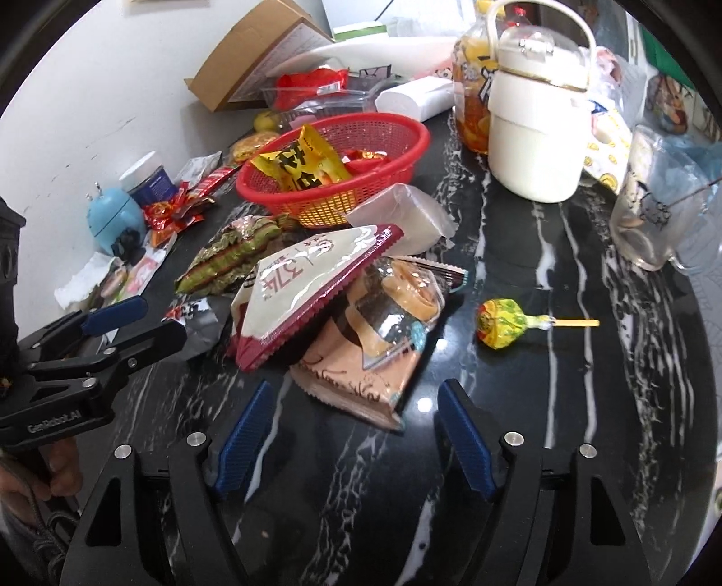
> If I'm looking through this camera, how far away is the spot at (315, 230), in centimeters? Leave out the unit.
22.7
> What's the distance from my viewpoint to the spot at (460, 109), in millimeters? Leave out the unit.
246
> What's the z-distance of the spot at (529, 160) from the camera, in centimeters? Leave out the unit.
17.3
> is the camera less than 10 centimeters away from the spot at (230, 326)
no
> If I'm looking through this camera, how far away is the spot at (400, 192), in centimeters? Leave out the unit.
14.5
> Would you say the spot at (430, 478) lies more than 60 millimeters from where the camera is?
yes
